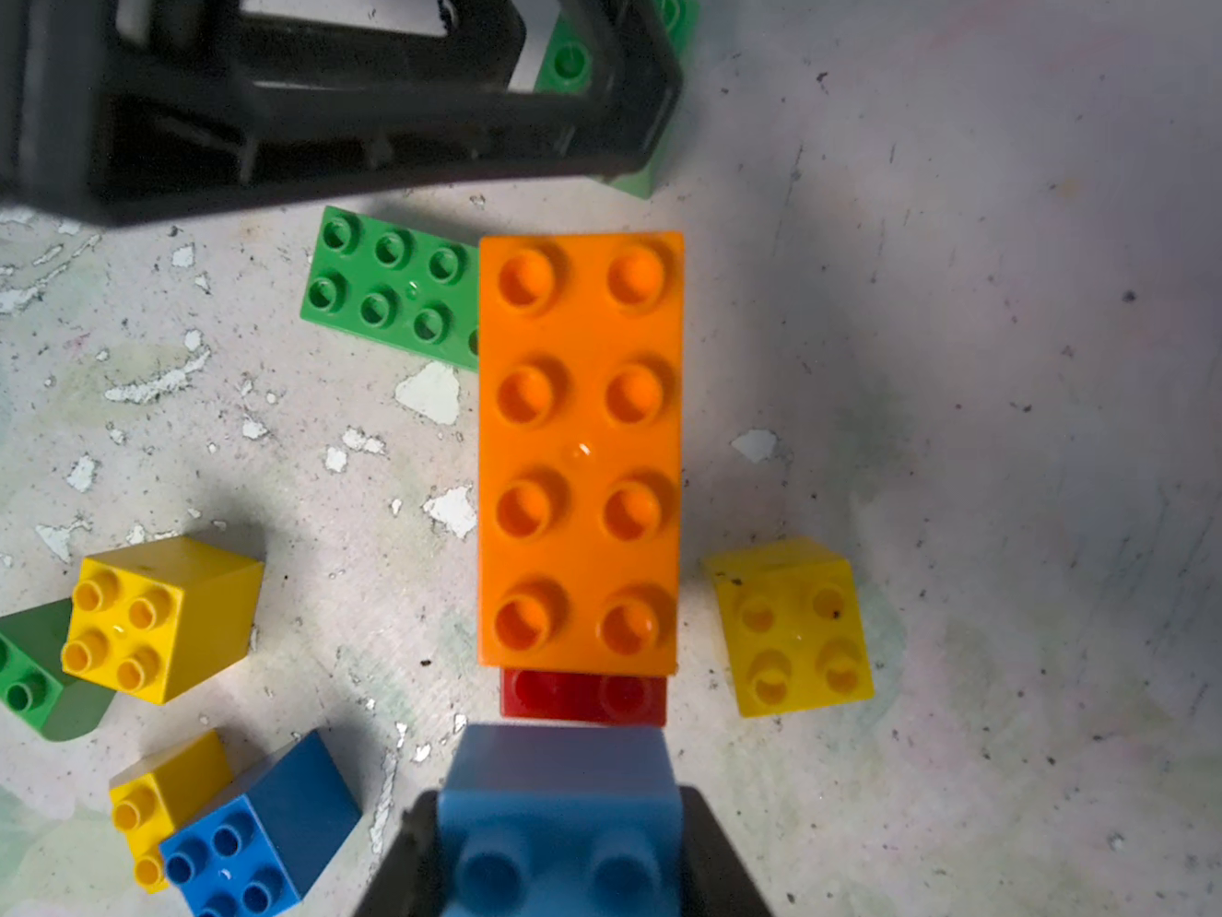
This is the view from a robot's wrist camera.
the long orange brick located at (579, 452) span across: 3 centimetres
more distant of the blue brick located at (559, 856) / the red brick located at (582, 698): the red brick
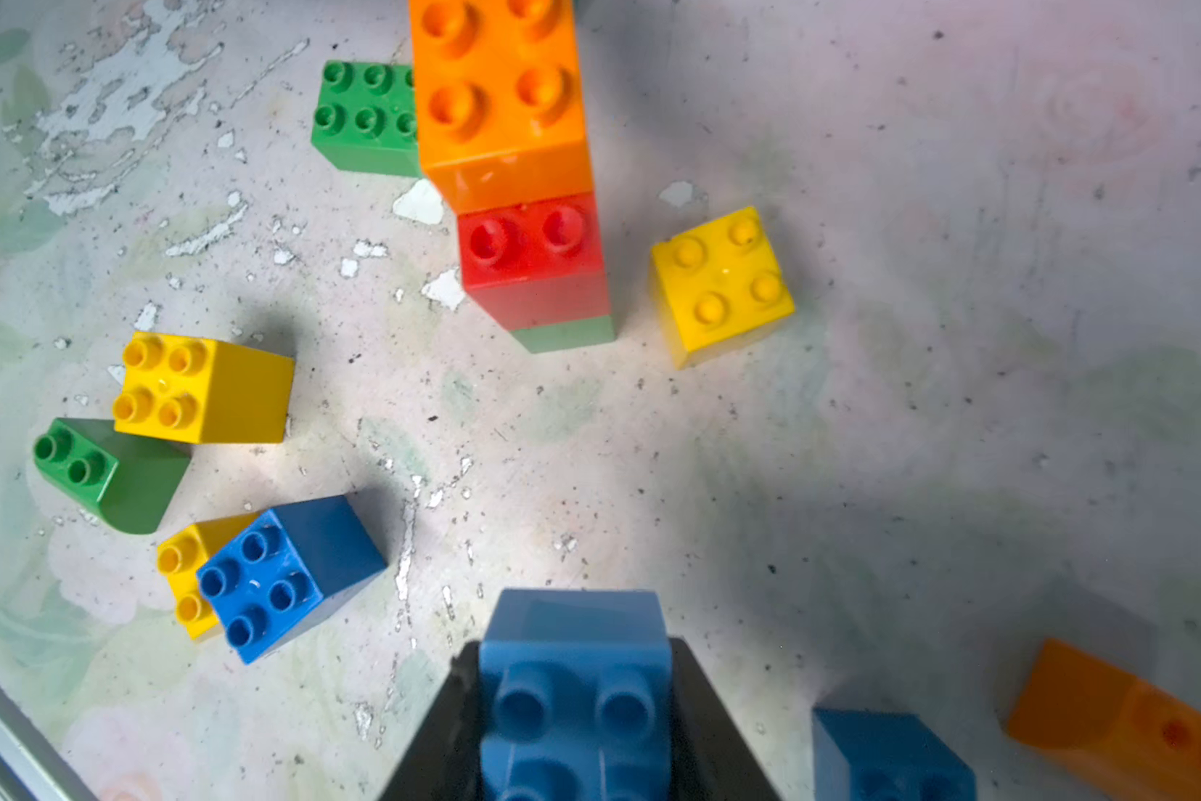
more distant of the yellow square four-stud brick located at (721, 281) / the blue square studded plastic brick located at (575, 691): the yellow square four-stud brick
